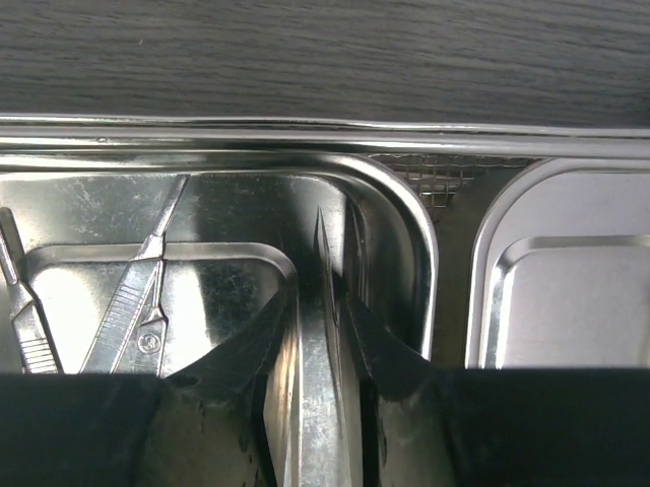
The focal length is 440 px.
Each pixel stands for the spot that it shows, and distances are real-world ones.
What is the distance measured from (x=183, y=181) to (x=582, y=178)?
143 mm

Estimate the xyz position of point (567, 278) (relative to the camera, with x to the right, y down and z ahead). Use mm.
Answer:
(96, 14, 172)

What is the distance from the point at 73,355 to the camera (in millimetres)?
148

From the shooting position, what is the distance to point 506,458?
3.0 centimetres

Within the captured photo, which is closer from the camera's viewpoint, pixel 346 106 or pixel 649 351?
pixel 346 106

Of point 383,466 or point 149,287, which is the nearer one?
point 383,466

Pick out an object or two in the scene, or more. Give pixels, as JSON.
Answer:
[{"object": "slim steel instrument", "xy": [328, 294]}]

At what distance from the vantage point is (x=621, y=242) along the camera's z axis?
0.566ft

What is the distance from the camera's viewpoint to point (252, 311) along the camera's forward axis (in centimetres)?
15.4

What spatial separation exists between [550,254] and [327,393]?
3.99 inches

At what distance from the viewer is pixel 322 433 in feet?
0.56

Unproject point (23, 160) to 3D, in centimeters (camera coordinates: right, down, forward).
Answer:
(-9.0, -2.5, 13.0)

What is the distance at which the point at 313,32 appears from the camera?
0.486 ft

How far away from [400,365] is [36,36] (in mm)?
148

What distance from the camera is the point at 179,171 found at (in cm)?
14.2

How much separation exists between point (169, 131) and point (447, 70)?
10.4 centimetres

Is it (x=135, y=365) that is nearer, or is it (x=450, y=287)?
(x=450, y=287)

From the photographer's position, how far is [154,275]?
147mm
